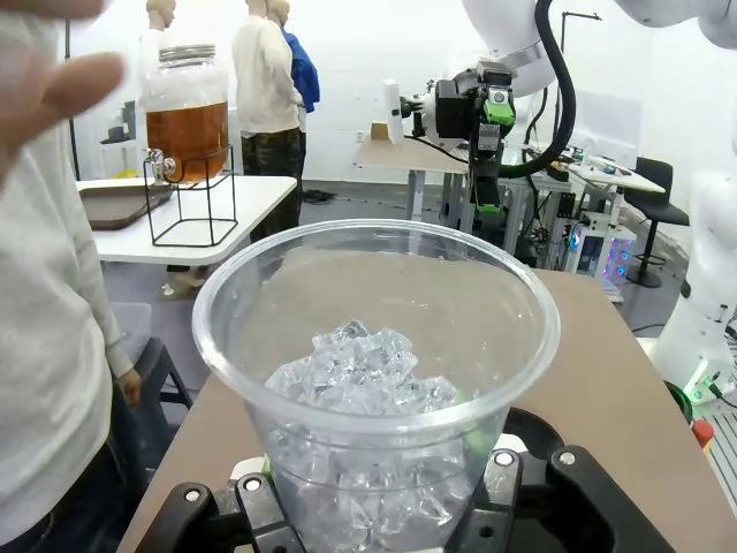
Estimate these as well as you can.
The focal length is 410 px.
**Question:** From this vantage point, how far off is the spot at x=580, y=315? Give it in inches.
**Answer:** The camera is 24.8 inches from the spot at x=580, y=315.

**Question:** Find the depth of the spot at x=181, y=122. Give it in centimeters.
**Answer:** About 61.7 centimeters from the camera.

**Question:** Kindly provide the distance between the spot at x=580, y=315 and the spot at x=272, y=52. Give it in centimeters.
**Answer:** Around 181.8 centimeters.

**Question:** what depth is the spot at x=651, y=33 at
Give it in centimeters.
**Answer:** It's roughly 311.4 centimeters from the lens.

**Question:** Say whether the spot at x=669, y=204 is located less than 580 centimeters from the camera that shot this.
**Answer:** yes

